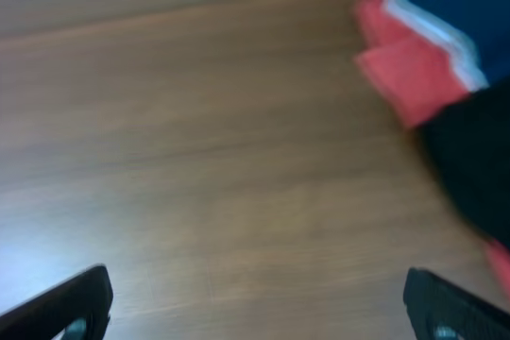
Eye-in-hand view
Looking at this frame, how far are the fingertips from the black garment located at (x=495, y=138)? I'd put it at 0.318 metres.
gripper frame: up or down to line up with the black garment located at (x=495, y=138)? Move the gripper down.
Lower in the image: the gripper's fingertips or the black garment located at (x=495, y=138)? In the image, the gripper's fingertips appear lower than the black garment located at (x=495, y=138).
